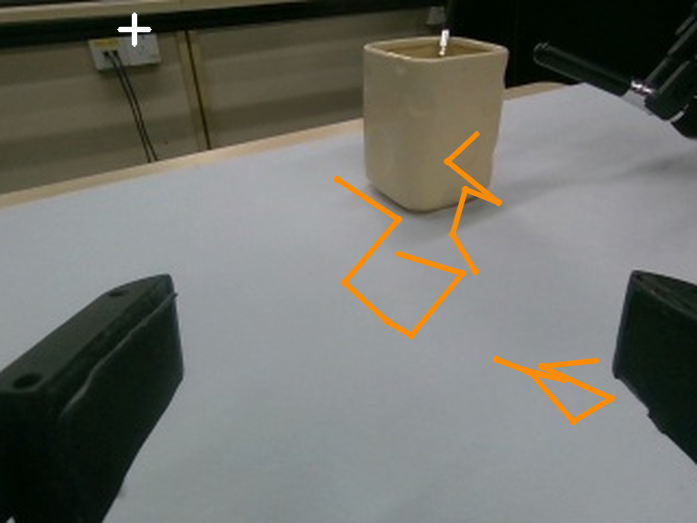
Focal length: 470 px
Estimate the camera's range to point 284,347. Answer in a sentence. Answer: In camera coordinates, point 284,347 has a depth of 23.9 cm.
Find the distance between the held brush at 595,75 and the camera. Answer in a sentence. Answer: The held brush at 595,75 sits 35.6 cm from the camera.
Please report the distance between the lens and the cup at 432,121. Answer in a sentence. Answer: The depth of the cup at 432,121 is 30.6 cm.
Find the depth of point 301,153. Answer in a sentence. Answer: Along the camera's viewing axis, point 301,153 is 46.3 cm out.
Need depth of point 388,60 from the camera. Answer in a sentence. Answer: From the viewpoint of this photo, point 388,60 is 30.6 cm away.
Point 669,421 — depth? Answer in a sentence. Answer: From the viewpoint of this photo, point 669,421 is 7.9 cm away.
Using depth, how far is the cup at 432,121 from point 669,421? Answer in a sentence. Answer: Between the cup at 432,121 and point 669,421, the distance is 25.6 cm.
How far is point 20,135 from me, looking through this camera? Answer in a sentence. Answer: The camera sees point 20,135 at a depth of 123.4 cm.
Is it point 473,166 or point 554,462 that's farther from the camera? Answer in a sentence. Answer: Between point 473,166 and point 554,462, the greater distance from the camera belongs to point 473,166.
